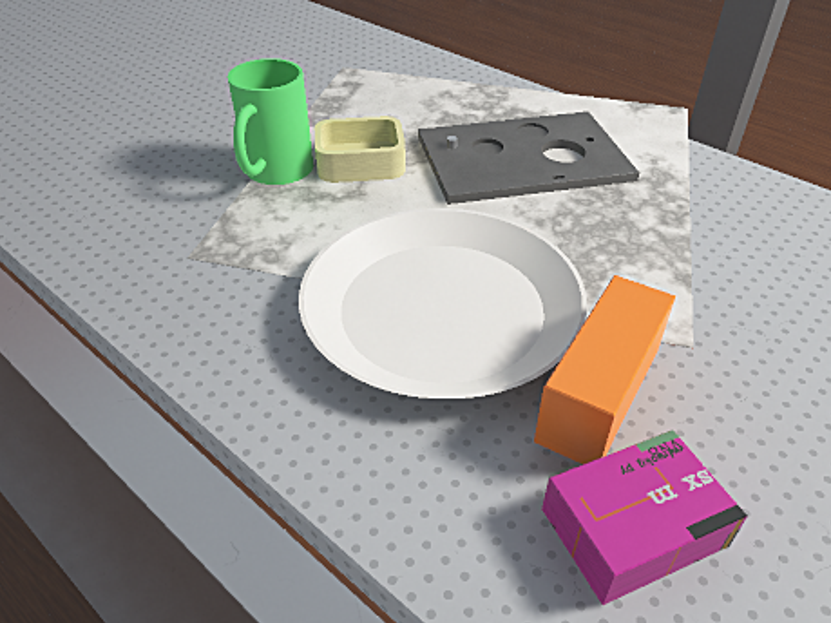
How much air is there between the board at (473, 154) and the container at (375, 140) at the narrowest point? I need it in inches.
0.9 inches
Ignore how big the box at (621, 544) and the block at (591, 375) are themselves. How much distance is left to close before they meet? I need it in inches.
0.4 inches
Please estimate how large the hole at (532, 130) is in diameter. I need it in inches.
1.3 inches
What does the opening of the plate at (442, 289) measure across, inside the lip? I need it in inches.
8.5 inches
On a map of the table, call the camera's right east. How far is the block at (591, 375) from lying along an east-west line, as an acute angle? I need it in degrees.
59 degrees
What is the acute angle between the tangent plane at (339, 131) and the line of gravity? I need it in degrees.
2 degrees
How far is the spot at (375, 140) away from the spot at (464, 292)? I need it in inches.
10.1 inches
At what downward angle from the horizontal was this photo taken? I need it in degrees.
43 degrees
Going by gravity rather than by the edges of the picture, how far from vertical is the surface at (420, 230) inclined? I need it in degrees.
56 degrees
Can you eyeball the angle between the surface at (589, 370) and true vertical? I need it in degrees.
90 degrees
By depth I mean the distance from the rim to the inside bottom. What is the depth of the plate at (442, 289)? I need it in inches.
0.7 inches
